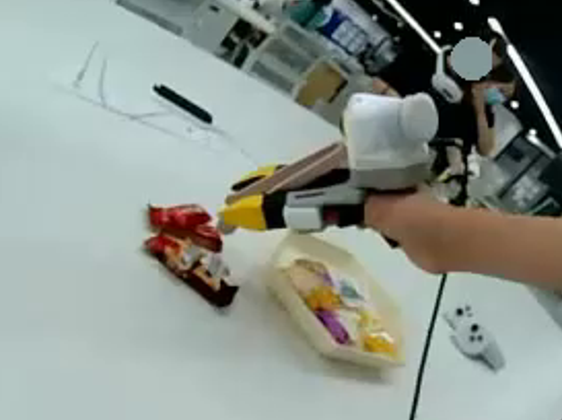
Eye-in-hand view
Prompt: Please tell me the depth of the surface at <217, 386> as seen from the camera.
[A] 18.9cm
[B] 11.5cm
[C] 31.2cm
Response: C

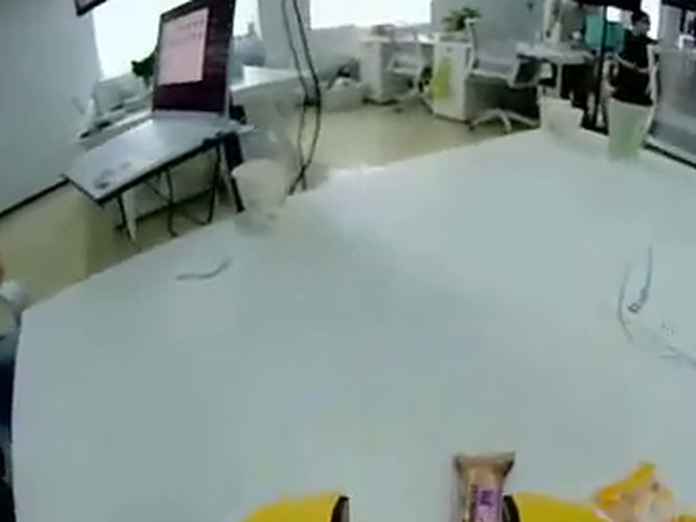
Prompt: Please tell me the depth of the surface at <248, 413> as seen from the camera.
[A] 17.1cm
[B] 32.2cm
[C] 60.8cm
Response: B

